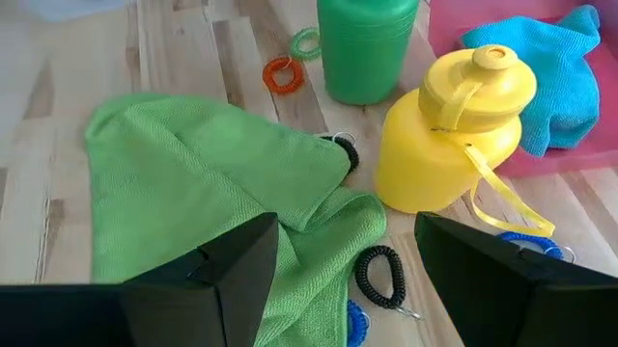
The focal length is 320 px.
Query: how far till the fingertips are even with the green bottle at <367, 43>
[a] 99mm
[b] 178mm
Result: b
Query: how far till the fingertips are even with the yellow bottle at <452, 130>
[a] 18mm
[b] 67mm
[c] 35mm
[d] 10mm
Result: b
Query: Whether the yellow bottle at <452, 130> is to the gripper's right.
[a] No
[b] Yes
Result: b
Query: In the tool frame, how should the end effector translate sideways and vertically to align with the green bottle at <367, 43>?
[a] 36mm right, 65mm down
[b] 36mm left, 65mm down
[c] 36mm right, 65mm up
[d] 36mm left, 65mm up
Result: c
